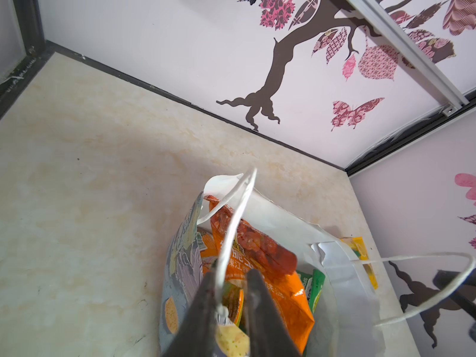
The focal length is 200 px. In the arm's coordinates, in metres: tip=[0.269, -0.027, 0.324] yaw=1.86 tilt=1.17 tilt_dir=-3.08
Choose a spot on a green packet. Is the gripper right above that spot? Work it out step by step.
Green packet: at (313, 280)
Spot straight below the gripper: (136, 319)
Offset right in the picture ~ 0.187 m
Offset up in the picture ~ 0.033 m
Picture right, in the arm's axes = (cos(yaw), sin(yaw)) = (cos(1.86), sin(1.86)) = (-0.285, 0.958)
Picture up, in the arm's axes = (-sin(yaw), cos(yaw)) = (-0.958, -0.285)
Move = offset right * picture right + offset up * picture up = 0.187 * (-0.285, 0.958) + 0.033 * (-0.958, -0.285) = (-0.085, 0.170) m
Target = tip + move = (0.269, -0.027) + (-0.085, 0.170) = (0.184, 0.143) m
Distance to move = sqrt((-0.085)**2 + 0.170**2) = 0.190 m
Lined up (within 0.02 m)? 0.190 >= 0.02, so no
